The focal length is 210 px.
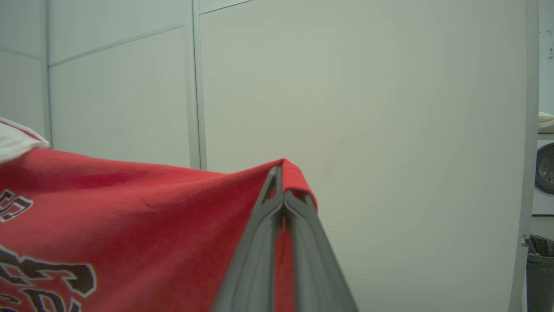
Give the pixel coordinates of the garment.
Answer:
(130, 225)

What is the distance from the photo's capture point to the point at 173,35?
0.770 metres

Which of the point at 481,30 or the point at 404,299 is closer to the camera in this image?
the point at 481,30

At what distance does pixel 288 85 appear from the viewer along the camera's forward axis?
0.654 m

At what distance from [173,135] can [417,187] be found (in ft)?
2.666

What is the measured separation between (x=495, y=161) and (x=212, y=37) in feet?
2.940

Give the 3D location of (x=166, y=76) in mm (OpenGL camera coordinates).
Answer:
(-413, 300, -793)

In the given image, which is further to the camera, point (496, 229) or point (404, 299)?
point (404, 299)

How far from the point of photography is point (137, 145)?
854 mm

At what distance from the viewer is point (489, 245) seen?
0.528m

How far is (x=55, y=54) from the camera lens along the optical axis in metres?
1.019

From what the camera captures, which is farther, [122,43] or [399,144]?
[122,43]

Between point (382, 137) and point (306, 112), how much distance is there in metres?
0.225

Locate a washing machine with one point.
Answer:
[545, 173]

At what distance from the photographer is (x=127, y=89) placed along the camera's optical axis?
85.8cm

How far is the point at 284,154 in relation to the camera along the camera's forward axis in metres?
0.668

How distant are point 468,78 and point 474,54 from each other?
2.39 inches

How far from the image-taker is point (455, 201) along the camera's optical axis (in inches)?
21.48

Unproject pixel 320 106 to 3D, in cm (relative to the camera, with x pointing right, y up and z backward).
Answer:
(13.0, 14.7, -63.1)
